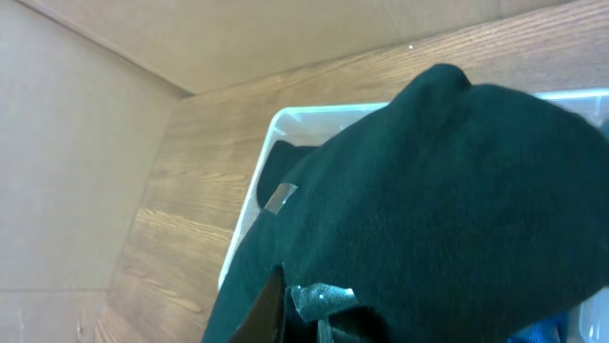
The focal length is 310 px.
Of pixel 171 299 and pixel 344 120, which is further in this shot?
pixel 171 299

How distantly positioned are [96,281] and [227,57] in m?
0.744

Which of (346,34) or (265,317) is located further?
(346,34)

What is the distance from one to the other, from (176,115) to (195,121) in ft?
0.467

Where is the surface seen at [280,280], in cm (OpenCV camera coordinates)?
(-0.6, 2.9, 8.0)

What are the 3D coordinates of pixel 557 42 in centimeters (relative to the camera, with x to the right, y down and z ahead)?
(32.0, -16.0, 38.3)

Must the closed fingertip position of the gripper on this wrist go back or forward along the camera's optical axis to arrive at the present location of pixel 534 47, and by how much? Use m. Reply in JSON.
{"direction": "forward", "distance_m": 0.303}

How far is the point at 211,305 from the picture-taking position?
606 mm

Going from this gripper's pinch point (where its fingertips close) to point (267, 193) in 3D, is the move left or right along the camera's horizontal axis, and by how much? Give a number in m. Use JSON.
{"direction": "left", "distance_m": 0.045}

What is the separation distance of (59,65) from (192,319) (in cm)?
72.7

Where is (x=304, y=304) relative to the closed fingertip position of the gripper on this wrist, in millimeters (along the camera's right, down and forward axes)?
(1, -5, -27)

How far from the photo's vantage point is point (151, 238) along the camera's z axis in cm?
84.5

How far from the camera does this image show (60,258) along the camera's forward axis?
82.4 cm

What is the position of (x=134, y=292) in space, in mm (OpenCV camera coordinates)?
(-439, 320, 806)

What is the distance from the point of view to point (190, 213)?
30.12 inches

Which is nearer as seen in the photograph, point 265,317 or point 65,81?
point 265,317

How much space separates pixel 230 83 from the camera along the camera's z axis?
0.848 meters

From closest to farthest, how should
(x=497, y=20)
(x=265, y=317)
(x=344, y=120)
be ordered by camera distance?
(x=265, y=317), (x=344, y=120), (x=497, y=20)

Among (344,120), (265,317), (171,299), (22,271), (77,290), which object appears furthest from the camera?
(77,290)

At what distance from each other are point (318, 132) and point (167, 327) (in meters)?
0.552

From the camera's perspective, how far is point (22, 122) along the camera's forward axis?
74.8 cm

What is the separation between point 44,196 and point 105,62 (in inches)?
15.71

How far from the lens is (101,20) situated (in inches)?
27.91

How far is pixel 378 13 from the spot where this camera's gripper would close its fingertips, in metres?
0.505

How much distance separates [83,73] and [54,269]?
1.743 feet

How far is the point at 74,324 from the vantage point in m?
0.856

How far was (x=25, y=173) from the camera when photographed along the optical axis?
0.758m
